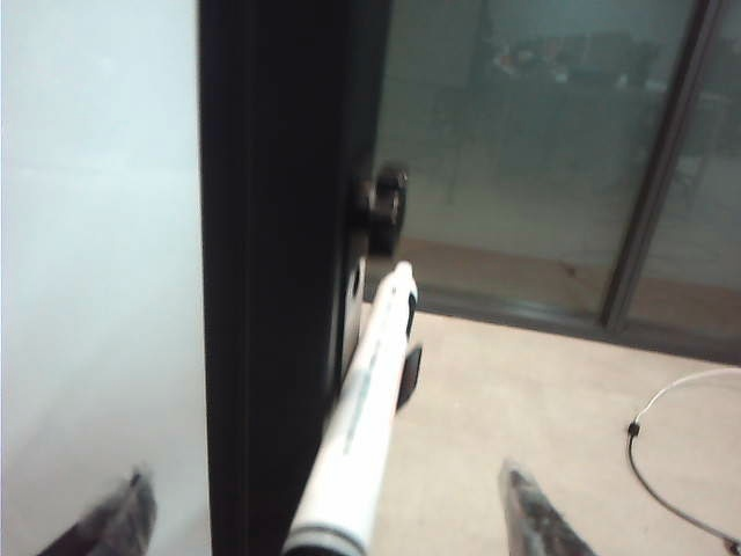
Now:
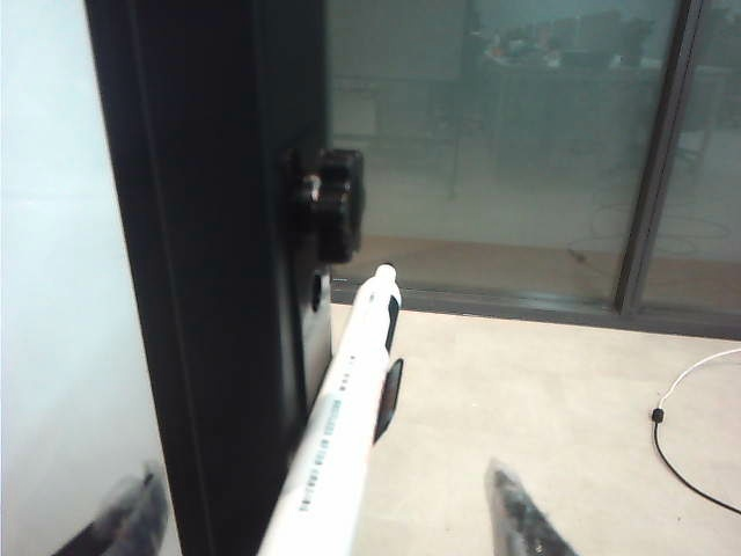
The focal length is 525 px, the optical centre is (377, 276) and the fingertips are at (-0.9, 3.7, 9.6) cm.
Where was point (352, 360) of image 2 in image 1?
[378, 344]
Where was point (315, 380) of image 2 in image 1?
[347, 358]
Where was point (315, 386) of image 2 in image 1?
[346, 363]
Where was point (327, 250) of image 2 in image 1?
[374, 247]
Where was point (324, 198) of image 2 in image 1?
[379, 207]
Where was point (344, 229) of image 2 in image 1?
[392, 232]
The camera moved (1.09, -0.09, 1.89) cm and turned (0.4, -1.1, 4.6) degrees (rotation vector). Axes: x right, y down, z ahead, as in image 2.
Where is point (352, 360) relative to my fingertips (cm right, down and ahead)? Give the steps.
In image 1: (378, 344)
Lens distortion: small
With the camera's turn undone = (378, 344) rotated by (-0.4, 1.1, -4.6) degrees = (394, 347)
Disparity in x = 394 - 352 = 42 px
Pixels from centre = 394 - 377 = 17 px
Depth = (focal length * move right - pixels from centre * move ahead) / disparity = (525 * 1.09 - 17 * 1.89) / 42 = (572.25 - 32.13) / 42 = 540.12 / 42 = 12.9 cm
Right of the camera = (x - centre x) * depth / focal length = (352 - 377) * 12.9 / 525 = -0.6 cm
Down from the camera = (y - centre y) * depth / focal length = (360 - 276) * 12.9 / 525 = 2.1 cm
Offset = (right, down, depth) - fingertips = (-0.6, 2.1, 12.9) - (-0.9, 3.7, 9.6) = (0.3, -1.6, 3.3) cm
Between the fingers? no
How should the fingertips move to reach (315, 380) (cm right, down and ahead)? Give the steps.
In image 1: (347, 358)
Lens distortion: small
With the camera's turn undone = (347, 358) rotated by (-0.4, 1.1, -4.6) degrees = (364, 363)
Disparity in x = 364 - 315 = 49 px
Pixels from centre = 364 - 377 = -13 px
Depth = (focal length * move right - pixels from centre * move ahead) / disparity = (525 * 1.09 - (-13) * 1.89) / 49 = (572.25 - (-24.57)) / 49 = 596.82 / 49 = 12.2 cm
Right of the camera = (x - centre x) * depth / focal length = (315 - 377) * 12.2 / 525 = -1.4 cm
Down from the camera = (y - centre y) * depth / focal length = (380 - 276) * 12.2 / 525 = 2.4 cm
Offset = (right, down, depth) - fingertips = (-1.4, 2.4, 12.2) - (-0.9, 3.7, 9.6) = (-0.5, -1.3, 2.6) cm
Between the fingers? no
